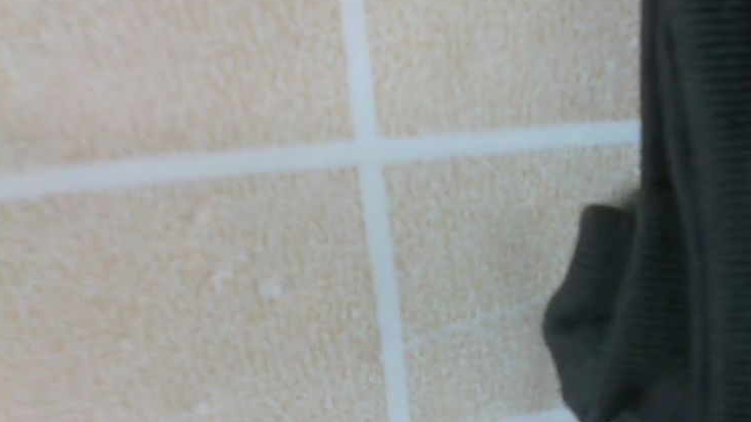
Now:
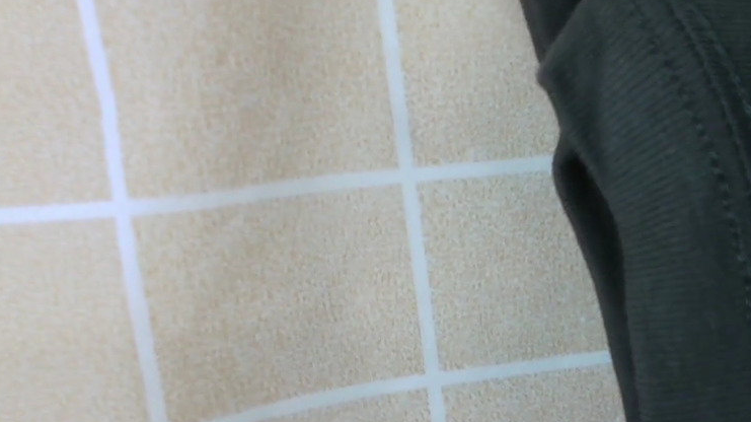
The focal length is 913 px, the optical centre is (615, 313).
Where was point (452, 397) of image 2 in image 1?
[399, 183]
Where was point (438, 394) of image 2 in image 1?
[376, 176]
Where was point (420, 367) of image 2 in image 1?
[346, 130]
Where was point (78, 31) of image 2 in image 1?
out of view
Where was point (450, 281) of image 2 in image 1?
out of view
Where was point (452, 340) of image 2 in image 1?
[399, 87]
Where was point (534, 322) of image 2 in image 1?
[533, 65]
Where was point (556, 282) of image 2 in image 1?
[571, 0]
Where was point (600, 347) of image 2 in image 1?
[632, 116]
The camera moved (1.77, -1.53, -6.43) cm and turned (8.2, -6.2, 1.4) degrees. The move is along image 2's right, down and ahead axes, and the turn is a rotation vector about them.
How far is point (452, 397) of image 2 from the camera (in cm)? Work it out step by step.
In image 1: (399, 183)
Lens distortion: small
Corrected for the turn = (399, 183) rotated by (-8.2, 6.2, -1.4) degrees = (501, 320)
Disparity in y = 320 - 397 = -77 px
Pixels from centre = 320 - 313 = 7 px
Depth = (focal length × move down - pixels from centre × move ahead) / disparity = (913 × (-1.53) - 7 × (-6.43)) / (-77) = (-1396.89 - (-45.01)) / (-77) = -1351.88 / (-77) = 17.6 cm
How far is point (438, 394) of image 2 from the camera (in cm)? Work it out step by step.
In image 1: (376, 176)
Lens distortion: small
Corrected for the turn = (376, 176) rotated by (-8.2, 6.2, -1.4) degrees = (480, 314)
Disparity in y = 314 - 394 = -80 px
Pixels from centre = 314 - 313 = 1 px
Depth = (focal length × move down - pixels from centre × move ahead) / disparity = (913 × (-1.53) - 1 × (-6.43)) / (-80) = (-1396.89 - (-6.43)) / (-80) = -1390.46 / (-80) = 17.4 cm
